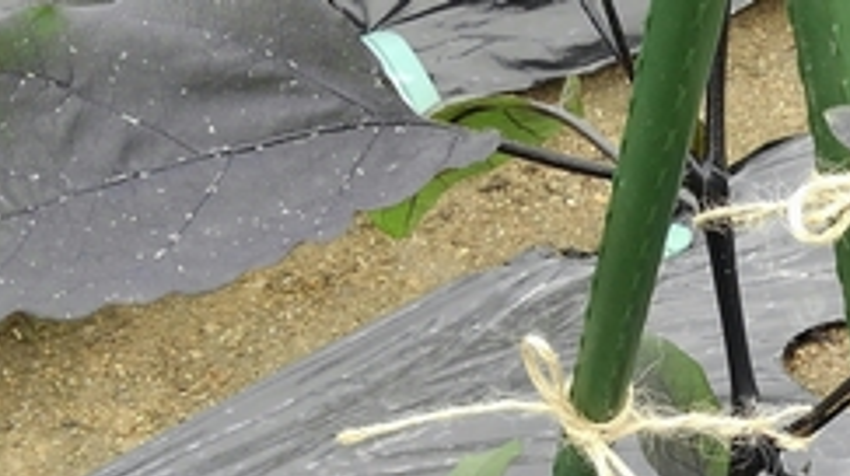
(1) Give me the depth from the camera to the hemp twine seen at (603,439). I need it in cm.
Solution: The hemp twine seen at (603,439) appears at a camera distance of 55.0 cm.
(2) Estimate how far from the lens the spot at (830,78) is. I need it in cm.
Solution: The spot at (830,78) appears at a camera distance of 47.8 cm.
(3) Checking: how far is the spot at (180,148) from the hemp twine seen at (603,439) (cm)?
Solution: The distance of the spot at (180,148) from the hemp twine seen at (603,439) is about 13.2 cm.
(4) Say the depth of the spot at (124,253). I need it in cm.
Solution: The range from the camera to the spot at (124,253) is 46.2 cm.
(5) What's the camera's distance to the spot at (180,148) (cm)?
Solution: The camera sees the spot at (180,148) at a depth of 47.7 cm.
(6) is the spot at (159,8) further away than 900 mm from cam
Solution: No.
